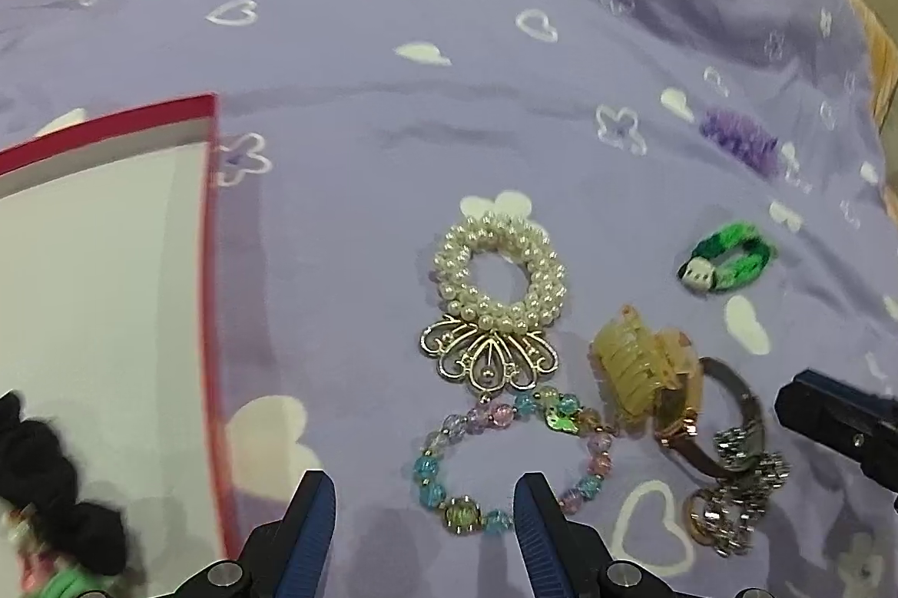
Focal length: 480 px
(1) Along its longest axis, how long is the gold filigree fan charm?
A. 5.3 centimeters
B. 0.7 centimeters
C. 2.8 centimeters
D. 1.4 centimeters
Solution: A.
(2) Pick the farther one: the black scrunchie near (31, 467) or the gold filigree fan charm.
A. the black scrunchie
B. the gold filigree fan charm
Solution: B.
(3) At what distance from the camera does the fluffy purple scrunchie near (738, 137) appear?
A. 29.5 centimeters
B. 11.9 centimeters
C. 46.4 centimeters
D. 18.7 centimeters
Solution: A.
